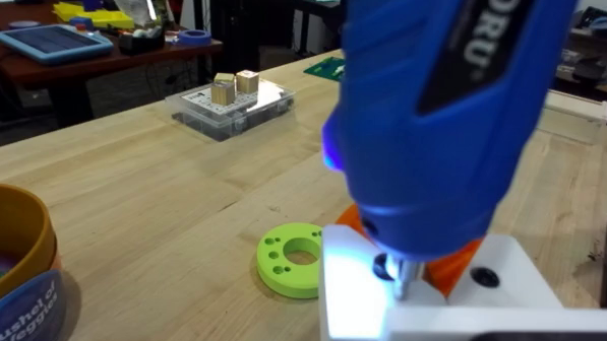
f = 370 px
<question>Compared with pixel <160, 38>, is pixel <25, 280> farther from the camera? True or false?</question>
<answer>False</answer>
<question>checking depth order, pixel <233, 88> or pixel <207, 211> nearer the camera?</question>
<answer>Pixel <207, 211></answer>
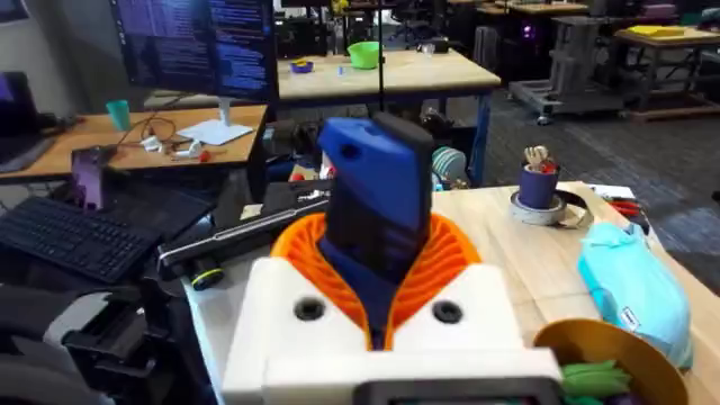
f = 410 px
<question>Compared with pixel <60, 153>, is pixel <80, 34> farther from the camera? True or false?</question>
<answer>True</answer>
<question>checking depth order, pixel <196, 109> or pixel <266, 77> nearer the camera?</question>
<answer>Pixel <266, 77></answer>
